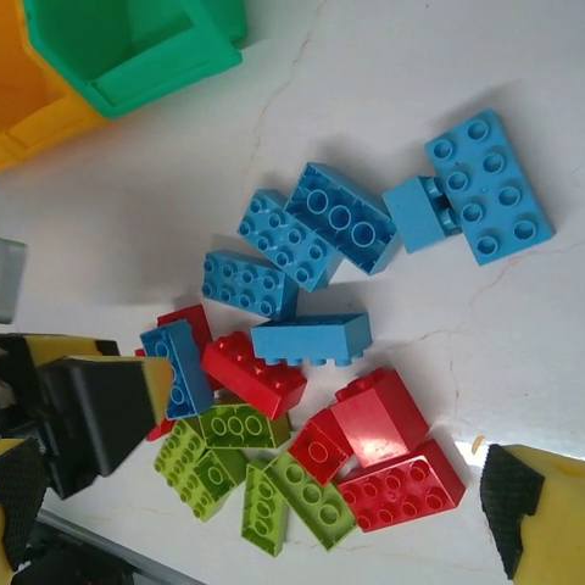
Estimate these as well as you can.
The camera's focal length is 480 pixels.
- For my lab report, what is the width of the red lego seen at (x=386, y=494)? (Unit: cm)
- ~3.4 cm
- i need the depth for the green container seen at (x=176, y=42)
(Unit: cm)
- ~27.0 cm
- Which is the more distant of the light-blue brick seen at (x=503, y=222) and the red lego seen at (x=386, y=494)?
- The red lego
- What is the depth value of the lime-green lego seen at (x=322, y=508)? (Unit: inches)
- ~11.9 in
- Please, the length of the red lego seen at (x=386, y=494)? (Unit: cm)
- ~6.5 cm
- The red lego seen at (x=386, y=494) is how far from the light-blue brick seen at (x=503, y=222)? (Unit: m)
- ~0.160 m
